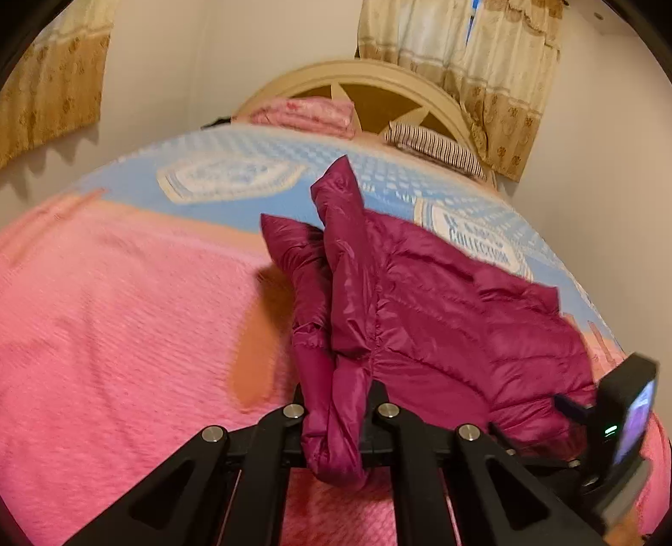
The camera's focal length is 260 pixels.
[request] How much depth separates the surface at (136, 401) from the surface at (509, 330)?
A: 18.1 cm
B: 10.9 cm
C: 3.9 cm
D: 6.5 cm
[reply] B
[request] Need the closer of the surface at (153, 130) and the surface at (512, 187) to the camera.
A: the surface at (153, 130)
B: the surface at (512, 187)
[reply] A
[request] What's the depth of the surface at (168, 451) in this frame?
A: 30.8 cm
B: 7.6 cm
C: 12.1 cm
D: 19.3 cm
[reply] C
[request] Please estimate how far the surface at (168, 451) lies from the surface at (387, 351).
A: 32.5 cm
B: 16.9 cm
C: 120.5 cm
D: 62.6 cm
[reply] B
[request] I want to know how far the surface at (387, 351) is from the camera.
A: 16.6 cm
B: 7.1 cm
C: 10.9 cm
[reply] A
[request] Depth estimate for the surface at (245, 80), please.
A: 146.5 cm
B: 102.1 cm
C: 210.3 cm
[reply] A
